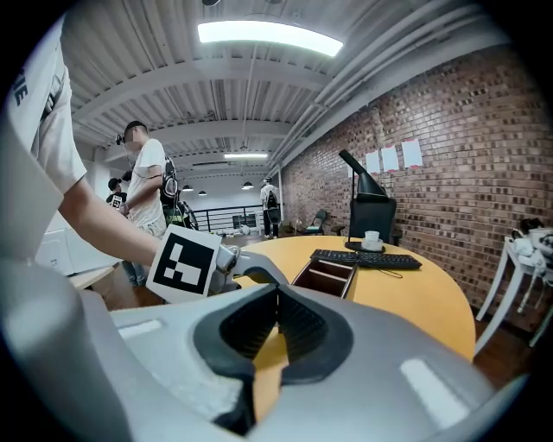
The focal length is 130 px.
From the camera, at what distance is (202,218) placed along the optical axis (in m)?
4.182

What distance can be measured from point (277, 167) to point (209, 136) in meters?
2.785

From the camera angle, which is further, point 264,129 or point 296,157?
point 296,157

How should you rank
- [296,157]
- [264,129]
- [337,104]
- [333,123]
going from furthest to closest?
1. [296,157]
2. [264,129]
3. [333,123]
4. [337,104]

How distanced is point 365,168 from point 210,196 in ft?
15.261

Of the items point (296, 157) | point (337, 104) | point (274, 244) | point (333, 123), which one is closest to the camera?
point (274, 244)

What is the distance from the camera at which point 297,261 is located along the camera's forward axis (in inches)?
22.23

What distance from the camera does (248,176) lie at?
4695 millimetres

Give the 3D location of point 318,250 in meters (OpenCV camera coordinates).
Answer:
(0.196, 0.148, 0.609)

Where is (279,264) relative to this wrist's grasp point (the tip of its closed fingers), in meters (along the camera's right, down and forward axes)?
(0.013, 0.137, 0.435)

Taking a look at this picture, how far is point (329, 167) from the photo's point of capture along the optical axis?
2415 millimetres

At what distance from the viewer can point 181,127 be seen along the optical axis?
84.64 inches

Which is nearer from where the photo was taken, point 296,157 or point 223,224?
point 296,157

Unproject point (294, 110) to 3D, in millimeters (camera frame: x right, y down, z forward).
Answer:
(355, -2405, 2360)

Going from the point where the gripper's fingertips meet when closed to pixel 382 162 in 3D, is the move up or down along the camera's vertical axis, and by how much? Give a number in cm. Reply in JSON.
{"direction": "up", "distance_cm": 80.3}

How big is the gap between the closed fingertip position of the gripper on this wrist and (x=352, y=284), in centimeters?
19.5

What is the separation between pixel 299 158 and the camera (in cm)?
358.7

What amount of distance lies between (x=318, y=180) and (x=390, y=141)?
1.740 metres

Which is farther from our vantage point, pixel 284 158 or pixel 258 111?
pixel 284 158

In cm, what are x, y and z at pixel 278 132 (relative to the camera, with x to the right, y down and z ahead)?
(1.5, -213.9, 282.3)

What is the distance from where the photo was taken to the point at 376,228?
1.225m

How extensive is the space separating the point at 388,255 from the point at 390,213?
39.42 inches

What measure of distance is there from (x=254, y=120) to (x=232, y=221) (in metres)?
3.209

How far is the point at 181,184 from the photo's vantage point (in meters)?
4.109

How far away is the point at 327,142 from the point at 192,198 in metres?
4.589

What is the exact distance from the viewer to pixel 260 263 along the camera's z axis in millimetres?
194

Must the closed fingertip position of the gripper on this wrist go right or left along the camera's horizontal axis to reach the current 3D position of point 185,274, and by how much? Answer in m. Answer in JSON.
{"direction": "left", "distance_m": 0.087}
